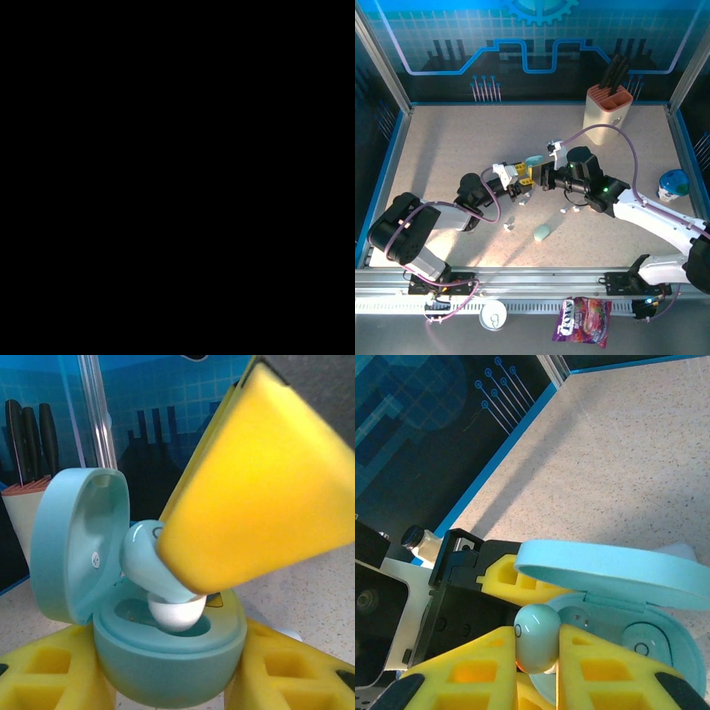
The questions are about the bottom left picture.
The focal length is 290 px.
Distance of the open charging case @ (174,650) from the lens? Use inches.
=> 2
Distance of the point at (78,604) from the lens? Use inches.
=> 3
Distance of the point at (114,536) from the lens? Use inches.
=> 4
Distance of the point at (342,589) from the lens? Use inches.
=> 17
